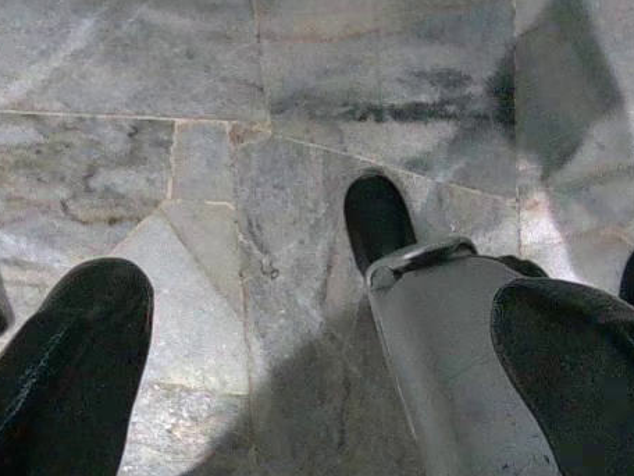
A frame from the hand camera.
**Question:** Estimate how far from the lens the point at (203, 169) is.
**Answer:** 636 millimetres.

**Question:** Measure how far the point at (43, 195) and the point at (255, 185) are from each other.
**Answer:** 247 millimetres.

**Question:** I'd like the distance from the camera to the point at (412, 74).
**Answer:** 619 millimetres.

